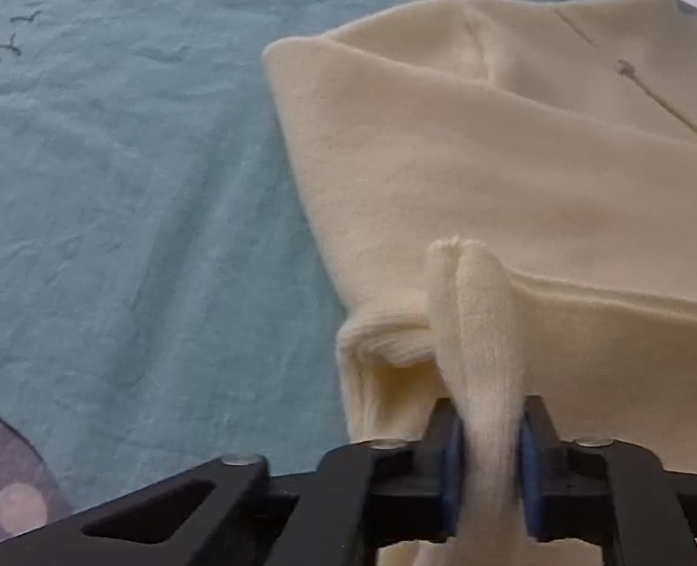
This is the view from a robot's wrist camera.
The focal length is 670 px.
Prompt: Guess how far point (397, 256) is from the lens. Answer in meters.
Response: Around 0.200 meters.

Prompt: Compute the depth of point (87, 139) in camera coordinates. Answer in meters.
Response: Around 0.244 meters.

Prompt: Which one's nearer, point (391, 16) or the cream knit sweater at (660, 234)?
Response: The cream knit sweater at (660, 234).

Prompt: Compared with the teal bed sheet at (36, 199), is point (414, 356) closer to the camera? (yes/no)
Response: Yes.

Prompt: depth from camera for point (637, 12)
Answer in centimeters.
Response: Around 32.5 centimeters.

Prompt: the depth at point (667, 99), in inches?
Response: Around 11.5 inches.

